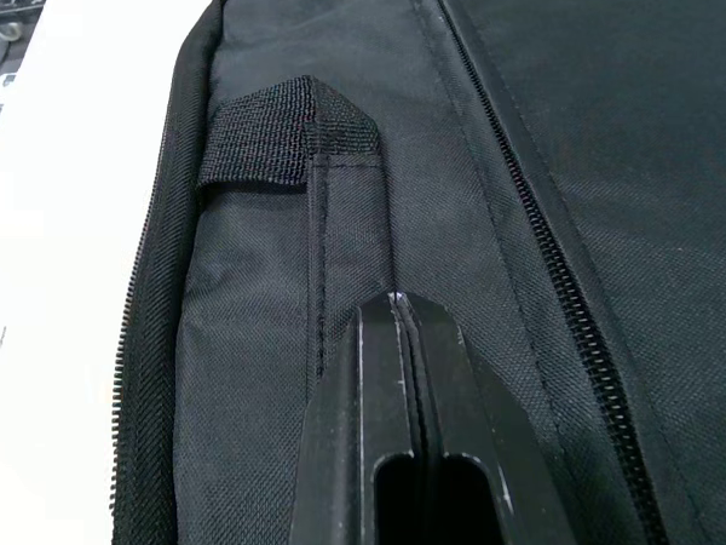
Prompt: Of pixel (616, 413) and the stitched webbing strap handle at (286, 141), which has the smaller depth?
a: the stitched webbing strap handle at (286, 141)
b: pixel (616, 413)
Response: b

Prompt: Could you figure out which of pixel (173, 96) and pixel (159, 466) is farther away?
a: pixel (159, 466)
b: pixel (173, 96)
Response: b

Prompt: Camera-wise, pixel (269, 436) or pixel (476, 7), which is closer?
a: pixel (269, 436)
b: pixel (476, 7)
Response: a

